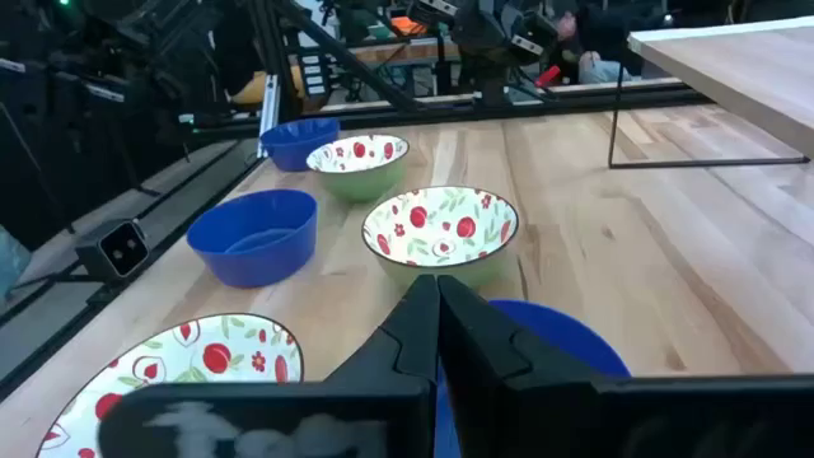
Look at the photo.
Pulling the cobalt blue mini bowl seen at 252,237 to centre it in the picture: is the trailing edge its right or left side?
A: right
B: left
B
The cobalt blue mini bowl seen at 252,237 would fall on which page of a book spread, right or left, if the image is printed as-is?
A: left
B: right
A
